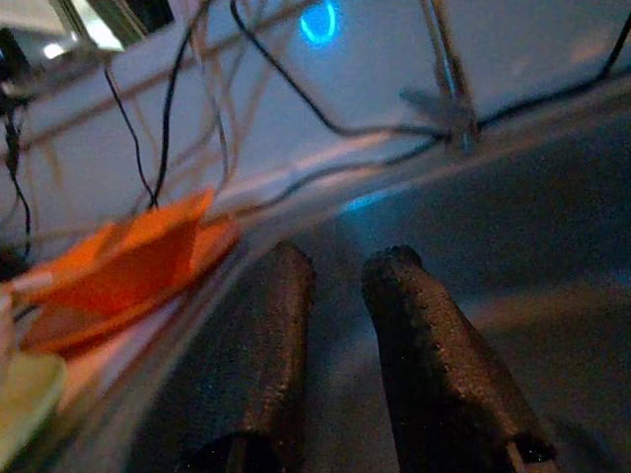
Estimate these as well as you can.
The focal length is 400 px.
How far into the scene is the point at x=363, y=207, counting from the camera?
0.393 m, roughly.
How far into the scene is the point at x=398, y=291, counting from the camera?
0.078 m, roughly.
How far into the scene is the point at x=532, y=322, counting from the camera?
0.369 m, roughly.
